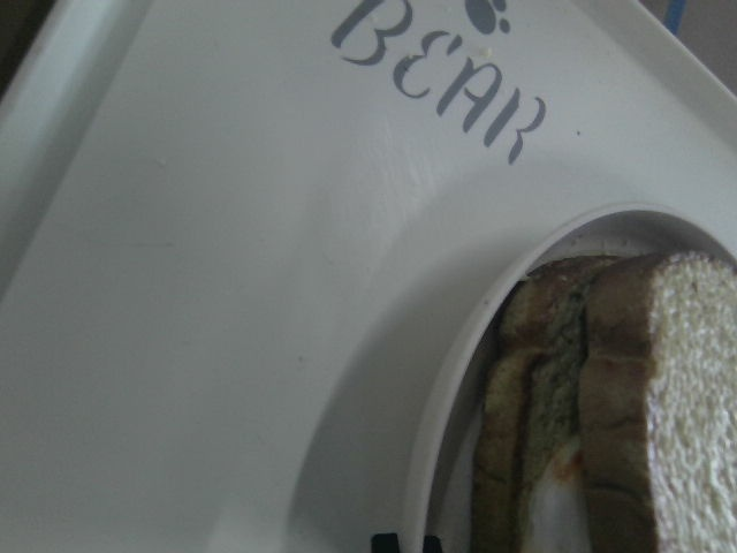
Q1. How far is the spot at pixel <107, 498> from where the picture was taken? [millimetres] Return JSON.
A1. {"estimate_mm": 131}

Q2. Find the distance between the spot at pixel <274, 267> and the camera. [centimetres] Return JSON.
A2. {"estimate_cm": 15}

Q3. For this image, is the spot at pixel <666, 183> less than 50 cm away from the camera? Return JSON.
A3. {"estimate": true}

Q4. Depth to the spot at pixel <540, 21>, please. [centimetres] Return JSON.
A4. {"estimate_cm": 19}

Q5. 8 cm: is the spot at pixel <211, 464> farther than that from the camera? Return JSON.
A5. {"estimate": true}

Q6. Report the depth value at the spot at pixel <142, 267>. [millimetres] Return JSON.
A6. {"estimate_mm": 136}

